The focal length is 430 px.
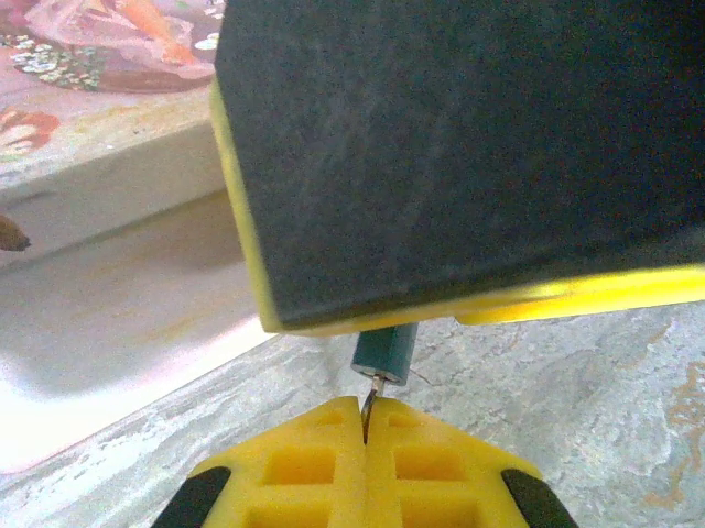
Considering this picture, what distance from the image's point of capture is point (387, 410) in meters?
0.084

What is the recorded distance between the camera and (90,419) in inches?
5.12

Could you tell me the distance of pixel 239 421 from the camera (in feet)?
0.427

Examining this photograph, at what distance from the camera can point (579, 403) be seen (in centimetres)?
13.4

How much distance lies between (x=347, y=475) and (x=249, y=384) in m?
0.081

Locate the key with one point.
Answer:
(372, 398)

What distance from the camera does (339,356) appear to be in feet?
0.470

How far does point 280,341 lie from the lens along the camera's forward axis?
14.7 cm

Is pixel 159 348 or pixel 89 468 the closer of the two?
pixel 89 468

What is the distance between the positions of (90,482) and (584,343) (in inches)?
6.24

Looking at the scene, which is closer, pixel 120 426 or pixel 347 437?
pixel 347 437

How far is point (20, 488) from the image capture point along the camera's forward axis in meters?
0.118

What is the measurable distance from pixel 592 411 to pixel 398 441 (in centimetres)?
9.1

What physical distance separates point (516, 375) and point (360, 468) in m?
0.091

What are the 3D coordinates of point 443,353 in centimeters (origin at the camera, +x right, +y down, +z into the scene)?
(3.1, 3.0, 14.4)

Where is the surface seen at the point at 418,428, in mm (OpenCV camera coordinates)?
(12, 29, 77)

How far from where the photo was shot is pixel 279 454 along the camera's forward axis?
0.071 metres

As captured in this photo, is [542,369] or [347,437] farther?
[542,369]
